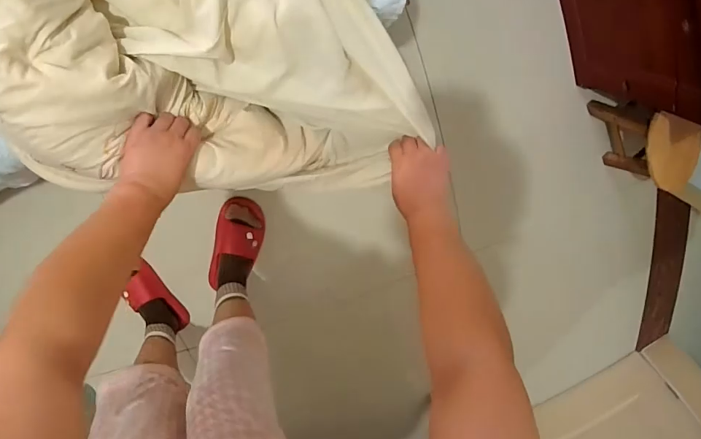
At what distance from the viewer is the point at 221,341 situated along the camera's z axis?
0.75 metres

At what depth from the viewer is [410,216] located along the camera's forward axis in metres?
0.55

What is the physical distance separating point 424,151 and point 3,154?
1.961 feet

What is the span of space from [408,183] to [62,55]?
0.43m

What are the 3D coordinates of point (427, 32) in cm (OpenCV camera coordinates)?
(19.1, -42.8, 96.6)

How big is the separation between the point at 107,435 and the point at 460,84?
40.68 inches

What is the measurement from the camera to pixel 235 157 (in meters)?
0.57

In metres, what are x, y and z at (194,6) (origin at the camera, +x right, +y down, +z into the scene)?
(-0.155, -0.230, 0.417)

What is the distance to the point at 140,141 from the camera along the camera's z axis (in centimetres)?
46.5

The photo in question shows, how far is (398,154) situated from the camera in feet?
1.98

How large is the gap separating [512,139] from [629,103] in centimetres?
44.2

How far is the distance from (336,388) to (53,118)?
1.21m

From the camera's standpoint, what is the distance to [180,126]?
50.1 cm

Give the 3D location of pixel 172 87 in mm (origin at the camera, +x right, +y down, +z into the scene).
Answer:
(-203, -159, 481)

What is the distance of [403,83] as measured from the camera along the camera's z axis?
54.6 centimetres

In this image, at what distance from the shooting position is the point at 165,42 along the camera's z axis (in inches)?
17.23

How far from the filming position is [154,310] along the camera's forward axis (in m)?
1.03
